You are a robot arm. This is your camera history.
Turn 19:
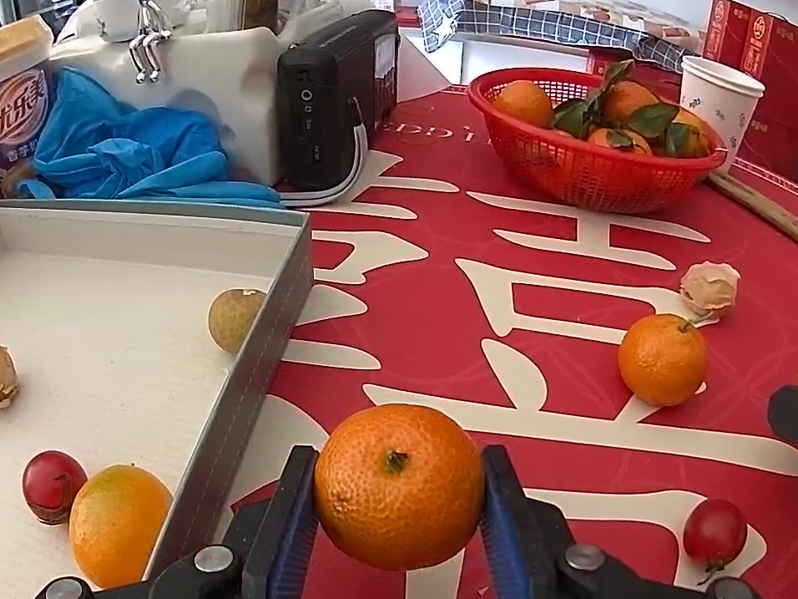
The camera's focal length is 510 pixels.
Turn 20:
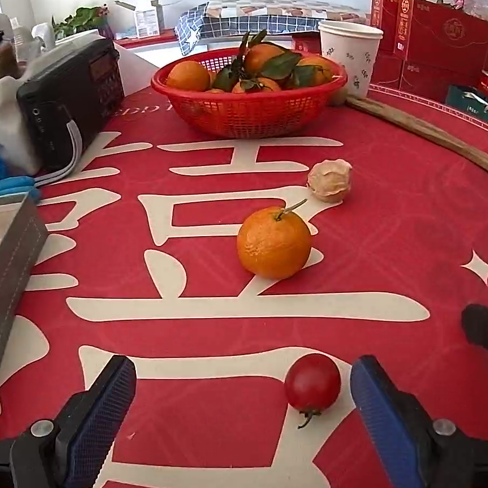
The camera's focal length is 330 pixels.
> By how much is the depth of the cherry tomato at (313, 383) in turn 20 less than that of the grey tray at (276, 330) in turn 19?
6.6 cm.
